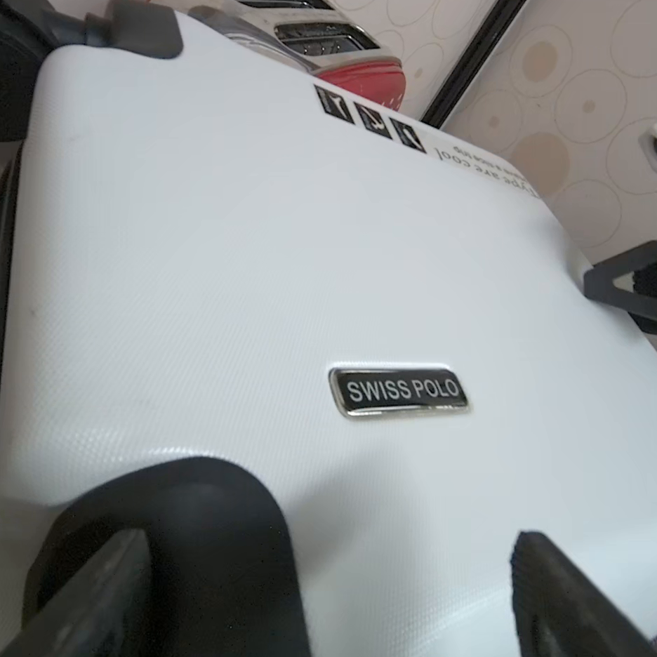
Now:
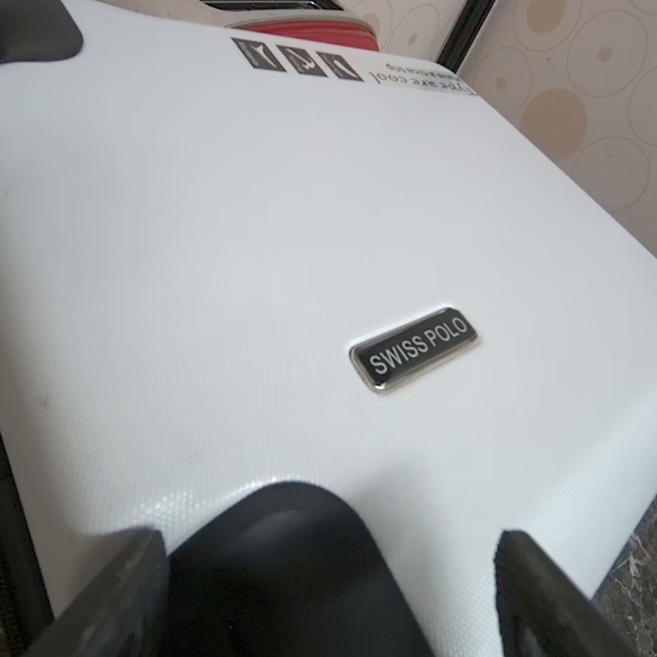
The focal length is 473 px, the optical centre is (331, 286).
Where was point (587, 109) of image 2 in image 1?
[570, 153]
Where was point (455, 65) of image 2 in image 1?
[453, 100]
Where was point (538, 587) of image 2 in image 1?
on the gripper
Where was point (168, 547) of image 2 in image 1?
moved
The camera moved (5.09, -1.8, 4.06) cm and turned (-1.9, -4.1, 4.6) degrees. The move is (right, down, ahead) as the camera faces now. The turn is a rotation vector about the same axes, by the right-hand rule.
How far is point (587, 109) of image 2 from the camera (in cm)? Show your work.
Match in image 1: (570, 153)
Lens distortion: small, but non-square pixels can throw off triangulation
Depth ≈ 70.4 cm
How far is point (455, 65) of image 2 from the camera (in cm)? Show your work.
Match in image 1: (453, 100)
Lens distortion: small, but non-square pixels can throw off triangulation
Depth ≈ 81.6 cm
